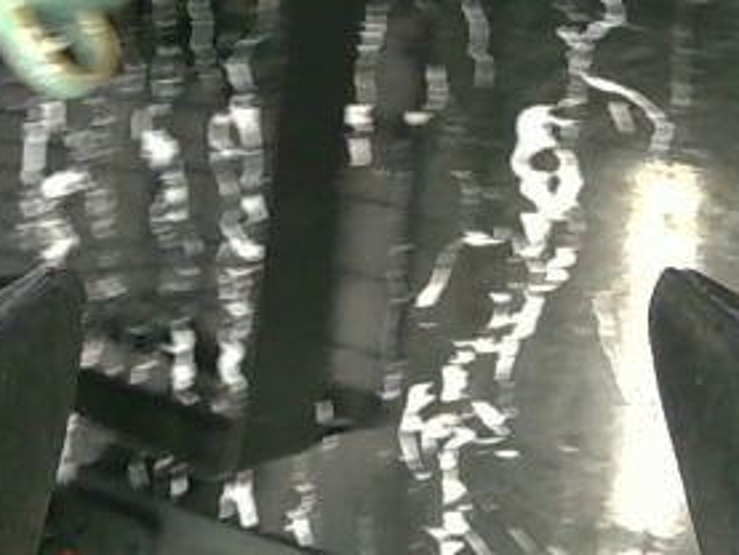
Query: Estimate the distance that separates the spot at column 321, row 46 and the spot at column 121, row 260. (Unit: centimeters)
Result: about 20.3 cm
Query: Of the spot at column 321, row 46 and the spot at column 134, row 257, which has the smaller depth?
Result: the spot at column 321, row 46
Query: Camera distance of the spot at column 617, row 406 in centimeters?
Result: about 39.7 cm
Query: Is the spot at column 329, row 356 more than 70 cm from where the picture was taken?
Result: no
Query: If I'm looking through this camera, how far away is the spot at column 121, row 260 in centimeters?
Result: about 55.2 cm
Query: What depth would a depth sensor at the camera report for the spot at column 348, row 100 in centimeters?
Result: about 45.7 cm
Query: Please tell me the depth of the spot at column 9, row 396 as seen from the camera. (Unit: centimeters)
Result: about 12.3 cm
